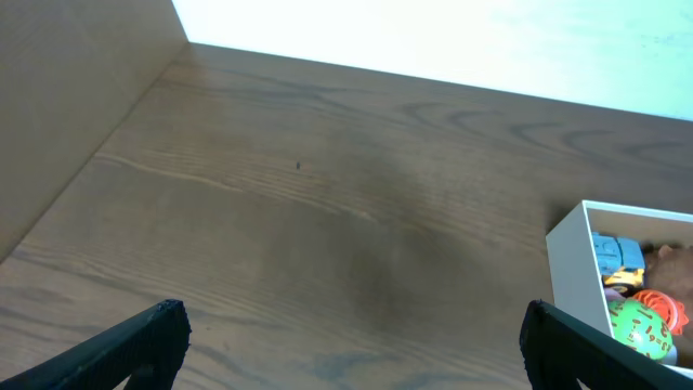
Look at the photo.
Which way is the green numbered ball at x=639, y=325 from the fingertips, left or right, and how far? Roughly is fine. right 30 centimetres
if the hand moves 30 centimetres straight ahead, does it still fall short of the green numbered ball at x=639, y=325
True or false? false
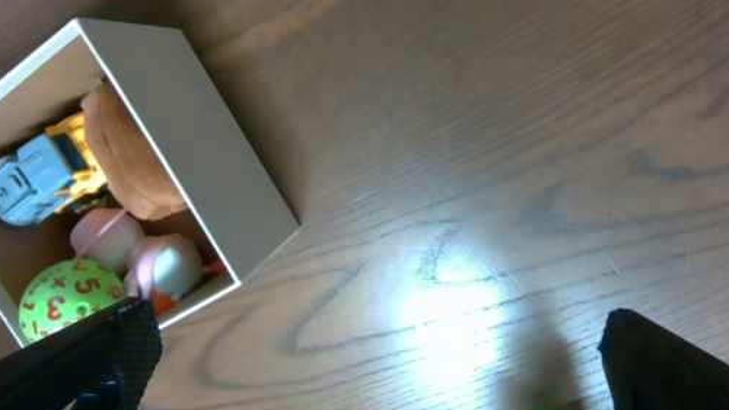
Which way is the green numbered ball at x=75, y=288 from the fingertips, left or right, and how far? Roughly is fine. left 21 centimetres
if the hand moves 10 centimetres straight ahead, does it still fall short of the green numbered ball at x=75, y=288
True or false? true
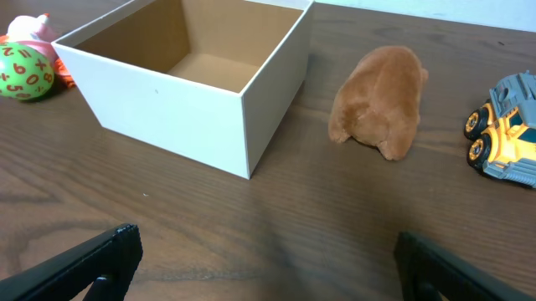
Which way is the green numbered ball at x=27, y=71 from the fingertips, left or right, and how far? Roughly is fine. left 28 centimetres
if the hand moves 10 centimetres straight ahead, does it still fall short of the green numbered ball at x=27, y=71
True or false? true
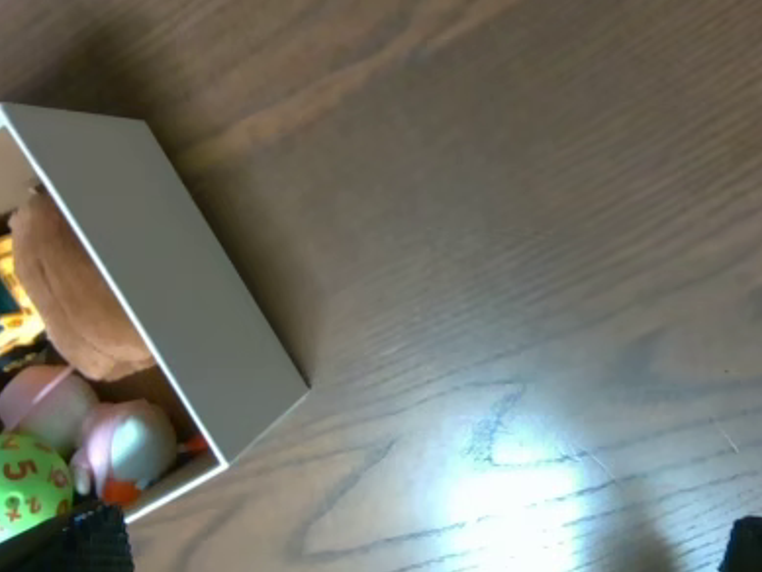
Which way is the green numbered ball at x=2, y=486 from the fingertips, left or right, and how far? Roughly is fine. left 22 centimetres
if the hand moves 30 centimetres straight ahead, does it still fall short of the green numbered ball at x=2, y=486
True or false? false
